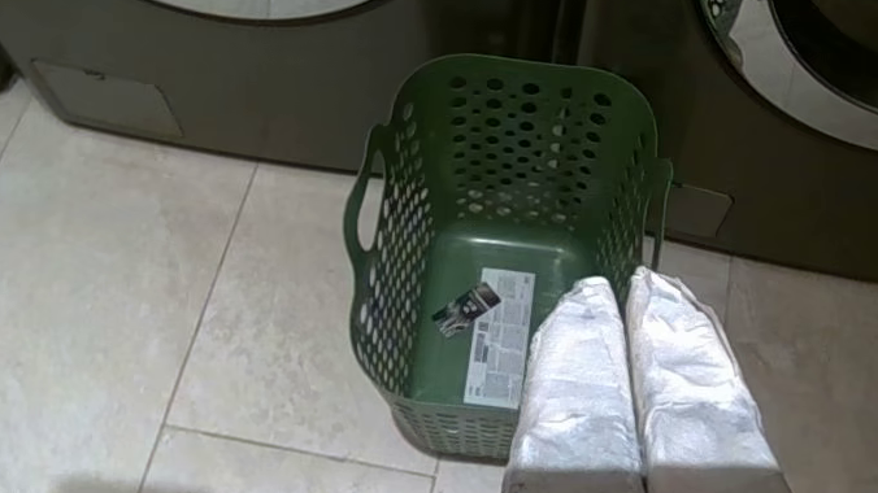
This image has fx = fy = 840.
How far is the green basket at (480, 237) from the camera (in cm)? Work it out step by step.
Physical size ≈ 41.8 cm
Edges: (377, 387), (598, 70)
Apparent size = √((598 - 377)² + (387 - 70)²) = 386 px
Depth = focal length × physical size / apparent size = 840 × 41.8 / 386 = 91.0 cm
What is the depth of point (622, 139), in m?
0.959
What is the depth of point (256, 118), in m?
1.077
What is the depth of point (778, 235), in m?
1.119
